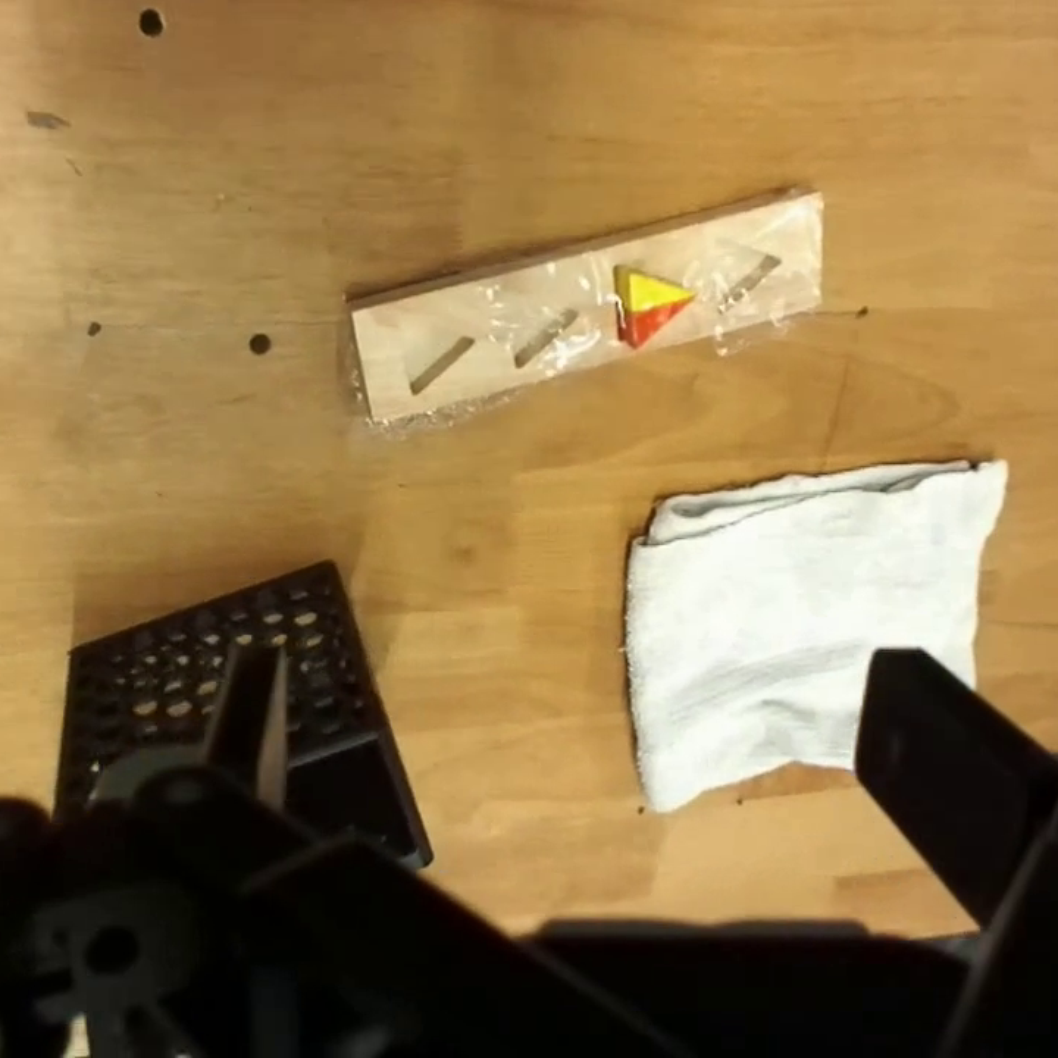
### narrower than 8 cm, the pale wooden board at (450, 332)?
yep

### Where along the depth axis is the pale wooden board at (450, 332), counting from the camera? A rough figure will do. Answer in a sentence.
The camera is separated from the pale wooden board at (450, 332) by 47 cm.

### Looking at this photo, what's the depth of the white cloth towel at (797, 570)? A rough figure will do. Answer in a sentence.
The distance between the camera and the white cloth towel at (797, 570) comes out to 58 cm.

